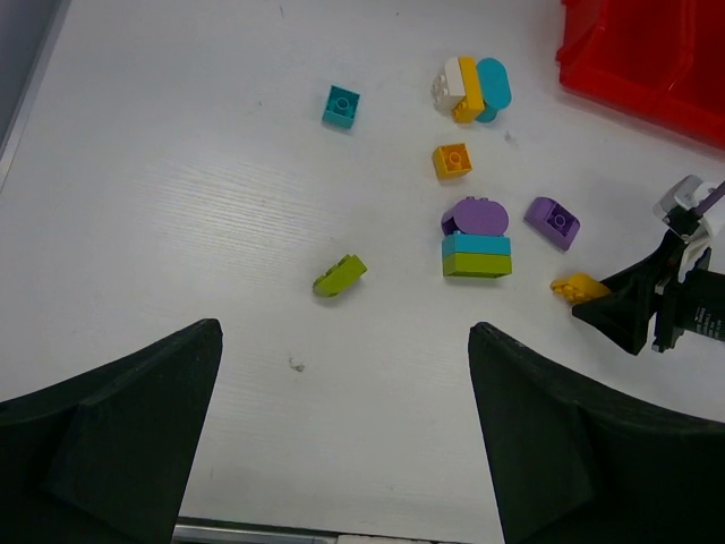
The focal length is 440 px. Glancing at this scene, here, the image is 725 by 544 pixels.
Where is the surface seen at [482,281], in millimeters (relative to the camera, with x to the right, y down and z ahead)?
(133, 3, 476)

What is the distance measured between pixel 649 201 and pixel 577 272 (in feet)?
0.504

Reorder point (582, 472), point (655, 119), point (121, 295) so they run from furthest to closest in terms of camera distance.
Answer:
1. point (655, 119)
2. point (121, 295)
3. point (582, 472)

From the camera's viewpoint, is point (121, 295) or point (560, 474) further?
point (121, 295)

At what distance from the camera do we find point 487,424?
125 mm

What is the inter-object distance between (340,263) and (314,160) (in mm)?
117

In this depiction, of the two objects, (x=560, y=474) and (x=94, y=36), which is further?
(x=94, y=36)

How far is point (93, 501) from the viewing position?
79 millimetres

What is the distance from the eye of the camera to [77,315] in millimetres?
379

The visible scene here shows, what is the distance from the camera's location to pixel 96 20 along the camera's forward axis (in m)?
0.425

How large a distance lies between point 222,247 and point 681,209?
389 mm

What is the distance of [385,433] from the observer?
42.5 cm

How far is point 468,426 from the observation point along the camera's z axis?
1.462 feet

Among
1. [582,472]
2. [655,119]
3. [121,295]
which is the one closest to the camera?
[582,472]

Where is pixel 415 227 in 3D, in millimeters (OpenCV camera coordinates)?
(60, -54, 468)

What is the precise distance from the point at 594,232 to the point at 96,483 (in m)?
0.560

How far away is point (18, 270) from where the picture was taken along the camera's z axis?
1.228ft

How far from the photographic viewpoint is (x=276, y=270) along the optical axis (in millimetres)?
426

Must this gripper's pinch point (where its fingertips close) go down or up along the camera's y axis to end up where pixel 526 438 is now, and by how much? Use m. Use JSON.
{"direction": "down", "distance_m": 0.018}

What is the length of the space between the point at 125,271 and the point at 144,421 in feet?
1.114

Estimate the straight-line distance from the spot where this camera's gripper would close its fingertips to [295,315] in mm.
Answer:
279

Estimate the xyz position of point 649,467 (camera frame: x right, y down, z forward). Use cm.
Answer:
(3.7, 2.4, 5.6)

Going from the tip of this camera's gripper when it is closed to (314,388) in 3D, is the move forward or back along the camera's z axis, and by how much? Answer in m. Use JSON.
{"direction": "forward", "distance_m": 0.267}

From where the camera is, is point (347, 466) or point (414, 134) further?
point (414, 134)

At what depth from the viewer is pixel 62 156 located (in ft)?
1.304

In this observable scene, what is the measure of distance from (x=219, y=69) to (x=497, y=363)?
442mm

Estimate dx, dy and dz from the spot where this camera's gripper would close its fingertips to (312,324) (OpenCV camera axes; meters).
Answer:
(-0.039, 0.027, 0.276)
